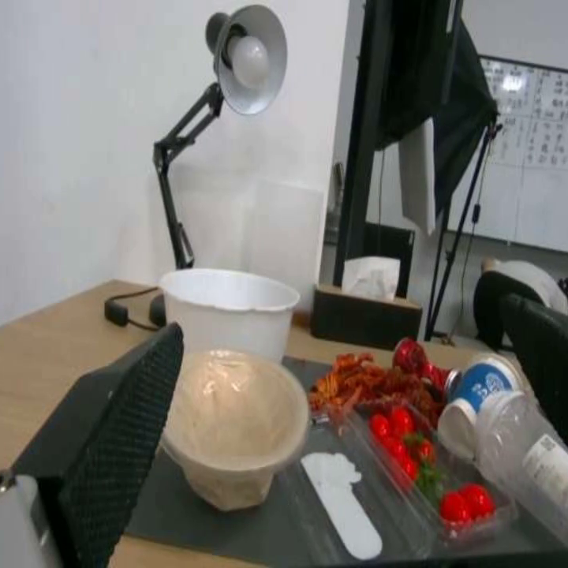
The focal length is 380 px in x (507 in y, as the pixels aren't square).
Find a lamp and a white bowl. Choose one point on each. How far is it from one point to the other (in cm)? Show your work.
Lamp: at (244, 58), depth: about 55.7 cm
White bowl: at (228, 311), depth: about 51.6 cm
Gap across the image: about 27.7 cm
Depth gap = 55.7 - 51.6 = 4.1 cm
Total distance = sqrt(gap across the image^2 + depth gap^2) = sqrt(27.7^2 + 4.1^2) = 28.0 cm
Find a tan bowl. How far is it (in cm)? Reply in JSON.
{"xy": [236, 427], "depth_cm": 41.4}
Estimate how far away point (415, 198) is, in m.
1.46
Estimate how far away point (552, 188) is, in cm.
253.3
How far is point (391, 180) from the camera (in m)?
2.73
